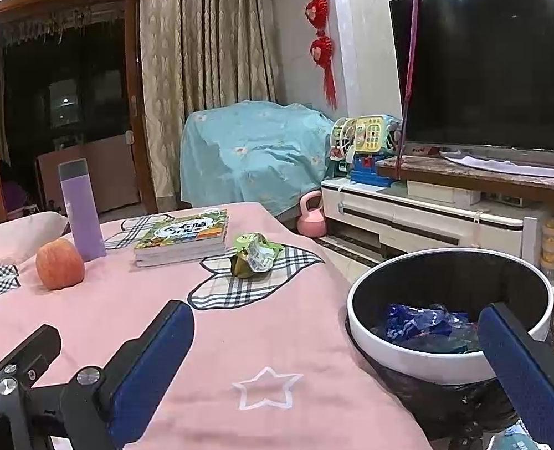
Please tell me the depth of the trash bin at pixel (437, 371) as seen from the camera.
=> Approx. 0.21 metres
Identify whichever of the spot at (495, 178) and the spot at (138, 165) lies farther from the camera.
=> The spot at (138, 165)
